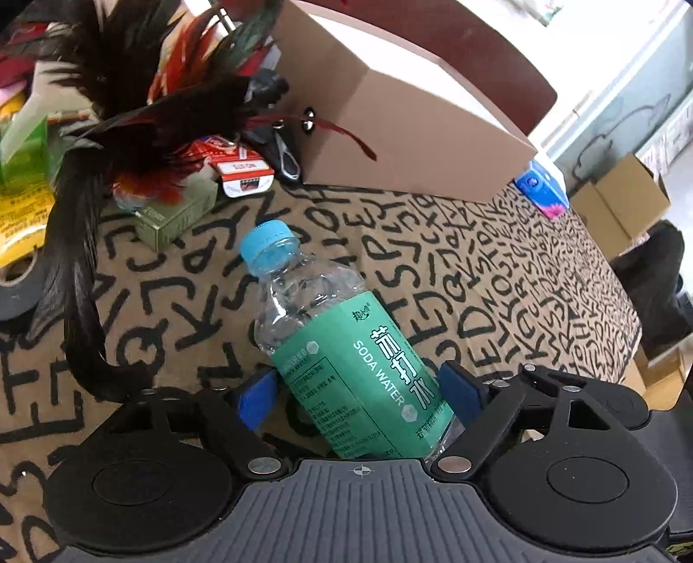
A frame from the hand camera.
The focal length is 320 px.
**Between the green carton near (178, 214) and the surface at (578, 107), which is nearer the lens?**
green carton near (178, 214)

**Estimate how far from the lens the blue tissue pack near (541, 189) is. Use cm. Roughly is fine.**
55

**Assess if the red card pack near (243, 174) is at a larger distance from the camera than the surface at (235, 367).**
yes

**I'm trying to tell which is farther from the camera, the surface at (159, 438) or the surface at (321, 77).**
surface at (321, 77)

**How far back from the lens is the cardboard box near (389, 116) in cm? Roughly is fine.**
23

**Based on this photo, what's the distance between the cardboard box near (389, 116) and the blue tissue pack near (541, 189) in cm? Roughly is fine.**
47

